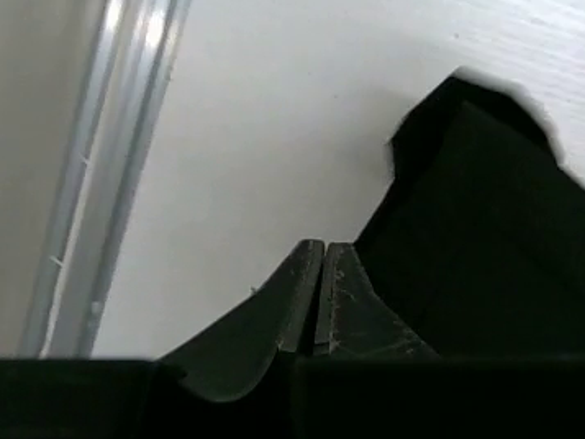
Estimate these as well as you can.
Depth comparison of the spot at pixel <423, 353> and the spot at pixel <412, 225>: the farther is the spot at pixel <412, 225>.
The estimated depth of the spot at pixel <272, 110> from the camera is 32.9 centimeters.
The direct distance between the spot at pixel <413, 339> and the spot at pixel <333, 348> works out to 1.2 centimeters.
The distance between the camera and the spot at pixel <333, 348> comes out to 8.5 centimeters.
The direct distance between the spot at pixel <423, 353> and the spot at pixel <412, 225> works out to 24.3 centimeters.
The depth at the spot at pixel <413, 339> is 9.0 centimeters.
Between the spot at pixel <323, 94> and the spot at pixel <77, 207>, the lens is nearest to the spot at pixel <323, 94>.
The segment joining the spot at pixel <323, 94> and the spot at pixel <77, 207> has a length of 15.4 centimeters.
